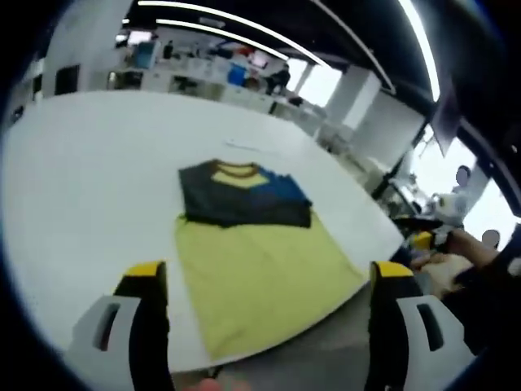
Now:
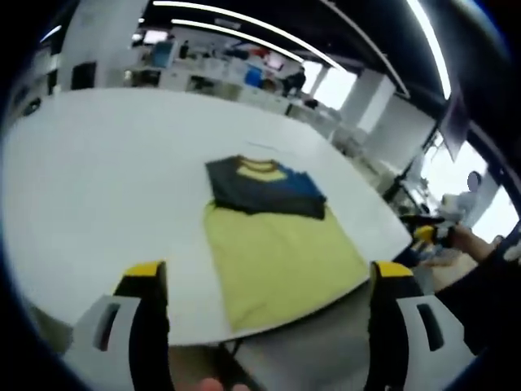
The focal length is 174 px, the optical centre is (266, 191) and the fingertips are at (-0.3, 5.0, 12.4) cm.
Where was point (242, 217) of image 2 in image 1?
[218, 230]
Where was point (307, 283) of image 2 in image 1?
[292, 301]
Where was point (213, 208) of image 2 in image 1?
[184, 223]
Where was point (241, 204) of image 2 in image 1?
[216, 217]
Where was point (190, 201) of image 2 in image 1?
[160, 214]
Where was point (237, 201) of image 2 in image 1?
[211, 213]
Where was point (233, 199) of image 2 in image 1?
[207, 212]
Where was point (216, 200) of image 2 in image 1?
[188, 214]
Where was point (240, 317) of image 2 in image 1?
[219, 343]
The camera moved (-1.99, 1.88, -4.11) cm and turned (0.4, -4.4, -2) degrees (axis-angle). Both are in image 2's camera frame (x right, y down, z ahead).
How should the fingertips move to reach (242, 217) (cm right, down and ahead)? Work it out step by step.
Same point in image 1: (218, 230)
Lens distortion: too large to triangulate
Estimated depth: about 35.5 cm
Right of the camera = (x - centre x) * depth / focal length = (242 - 266) * 35.5 / 174 = -4.9 cm
Down from the camera = (y - centre y) * depth / focal length = (217 - 191) * 35.5 / 174 = 5.3 cm
Offset = (right, down, depth) - fingertips = (-4.9, 5.3, 35.5) - (-0.3, 5.0, 12.4) = (-4.6, 0.3, 23.1) cm
Between the fingers? no
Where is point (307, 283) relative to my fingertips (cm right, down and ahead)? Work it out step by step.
Same point in image 1: (292, 301)
Lens distortion: too large to triangulate
Estimated depth: about 29.1 cm
Right of the camera: about 7.7 cm
Down from the camera: about 17.5 cm
Offset = (right, down, depth) - fingertips = (7.7, 17.5, 29.1) - (-0.3, 5.0, 12.4) = (8.0, 12.5, 16.7) cm
Between the fingers? no
